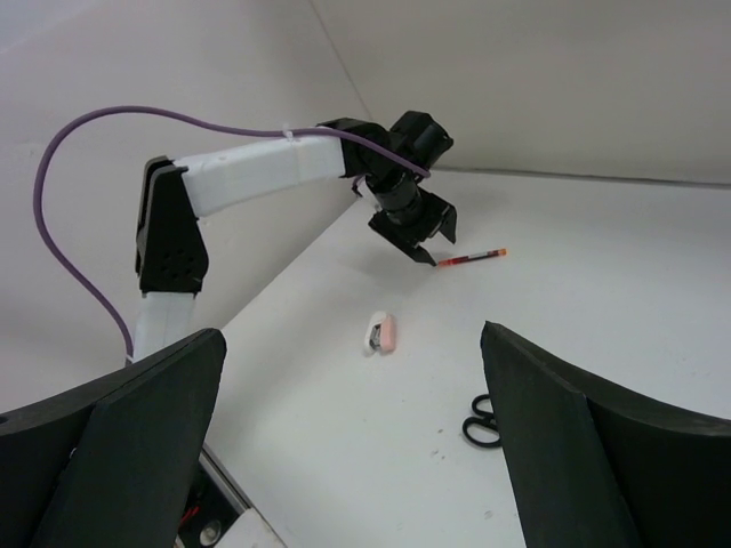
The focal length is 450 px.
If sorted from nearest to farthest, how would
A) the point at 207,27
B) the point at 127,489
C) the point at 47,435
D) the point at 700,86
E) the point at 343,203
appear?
the point at 47,435, the point at 127,489, the point at 700,86, the point at 207,27, the point at 343,203

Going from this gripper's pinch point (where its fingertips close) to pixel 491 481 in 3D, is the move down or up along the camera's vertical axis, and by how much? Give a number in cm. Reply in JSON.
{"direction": "down", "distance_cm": 19.3}

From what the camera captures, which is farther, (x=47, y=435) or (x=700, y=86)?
(x=700, y=86)

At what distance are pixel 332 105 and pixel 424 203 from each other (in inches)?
18.84

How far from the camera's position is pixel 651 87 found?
23.88 inches

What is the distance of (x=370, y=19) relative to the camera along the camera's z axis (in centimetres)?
85.3

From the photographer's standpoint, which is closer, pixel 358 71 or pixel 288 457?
pixel 288 457

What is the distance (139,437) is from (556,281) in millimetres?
608

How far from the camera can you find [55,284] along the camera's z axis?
73.8 centimetres

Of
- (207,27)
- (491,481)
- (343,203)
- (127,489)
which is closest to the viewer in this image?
(127,489)

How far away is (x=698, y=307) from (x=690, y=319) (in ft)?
0.060

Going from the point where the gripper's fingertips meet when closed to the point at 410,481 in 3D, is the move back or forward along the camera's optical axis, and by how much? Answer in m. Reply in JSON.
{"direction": "forward", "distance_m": 0.354}

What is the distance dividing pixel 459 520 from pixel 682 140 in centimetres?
58.7

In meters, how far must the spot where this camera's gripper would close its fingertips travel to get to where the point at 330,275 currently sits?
0.722

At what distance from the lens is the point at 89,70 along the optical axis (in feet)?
2.337

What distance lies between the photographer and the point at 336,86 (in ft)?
3.287

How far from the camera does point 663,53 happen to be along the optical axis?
568 millimetres

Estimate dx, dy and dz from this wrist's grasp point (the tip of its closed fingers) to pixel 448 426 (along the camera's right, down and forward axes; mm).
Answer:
(100, 157, 383)

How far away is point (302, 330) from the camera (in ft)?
2.567

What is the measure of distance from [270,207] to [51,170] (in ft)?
1.268

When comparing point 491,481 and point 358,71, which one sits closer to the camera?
point 491,481

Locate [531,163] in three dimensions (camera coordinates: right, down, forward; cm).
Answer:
(30.6, -21.2, 84.0)

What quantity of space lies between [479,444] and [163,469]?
0.448 meters

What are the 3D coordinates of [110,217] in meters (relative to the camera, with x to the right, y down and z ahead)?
(-0.443, -0.103, 0.771)

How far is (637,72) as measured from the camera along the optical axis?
23.76 inches

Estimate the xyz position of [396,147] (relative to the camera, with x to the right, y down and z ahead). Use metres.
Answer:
(0.036, -0.158, 0.550)

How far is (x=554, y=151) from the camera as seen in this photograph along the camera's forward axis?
786mm
